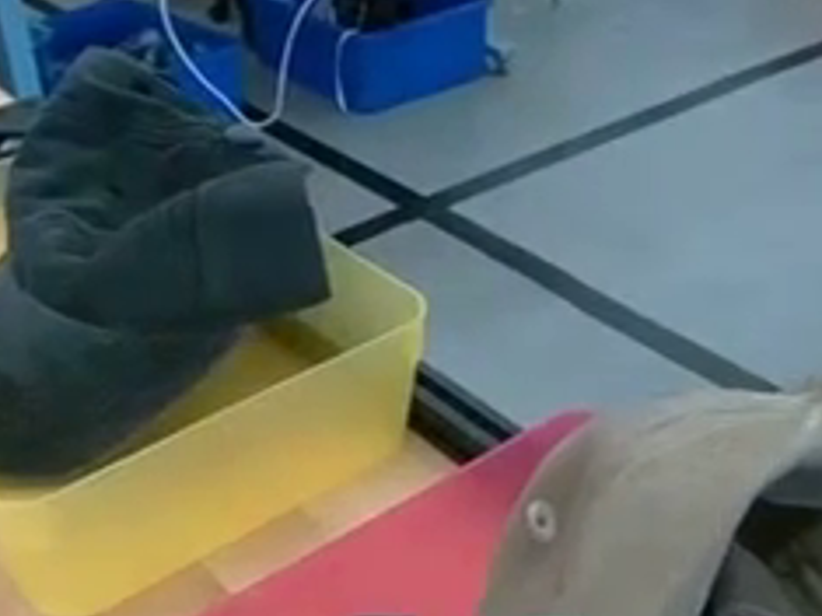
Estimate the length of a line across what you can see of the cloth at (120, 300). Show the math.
Actual size ≈ 17.0 cm
Opposite edges: (9, 473), (229, 132)
Apparent size = √((229 - 9)² + (473 - 132)²) = 406 px
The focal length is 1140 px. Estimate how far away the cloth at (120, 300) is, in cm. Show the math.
Distance = focal length · actual size / apparent size = 1140 · 17.0 / 406 = 47.7 cm
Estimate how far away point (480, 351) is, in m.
2.043
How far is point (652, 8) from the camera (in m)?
3.351
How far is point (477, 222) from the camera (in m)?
2.417
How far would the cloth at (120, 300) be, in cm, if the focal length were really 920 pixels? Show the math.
Distance = focal length · actual size / apparent size = 920 · 17.0 / 406 = 38.5 cm
